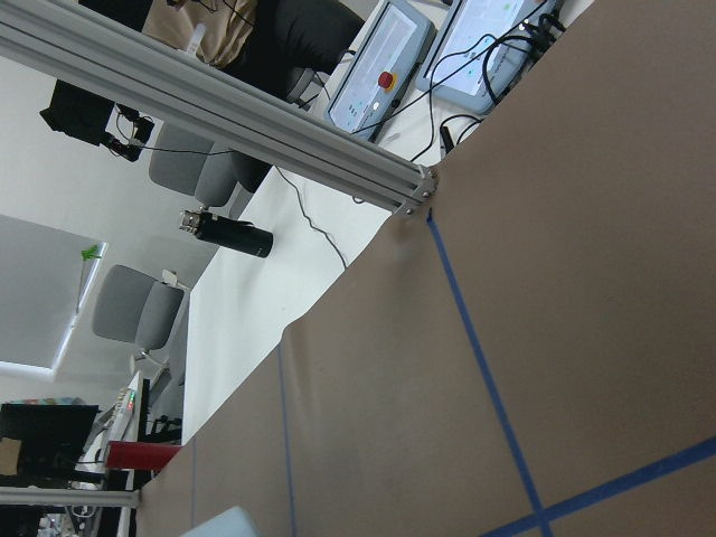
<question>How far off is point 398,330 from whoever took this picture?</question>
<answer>63.2 centimetres</answer>
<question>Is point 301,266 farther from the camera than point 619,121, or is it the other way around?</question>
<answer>Point 301,266</answer>
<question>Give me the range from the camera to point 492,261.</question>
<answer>53.2 centimetres</answer>
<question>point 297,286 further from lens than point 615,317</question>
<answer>Yes</answer>
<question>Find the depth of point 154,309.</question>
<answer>291.6 centimetres</answer>
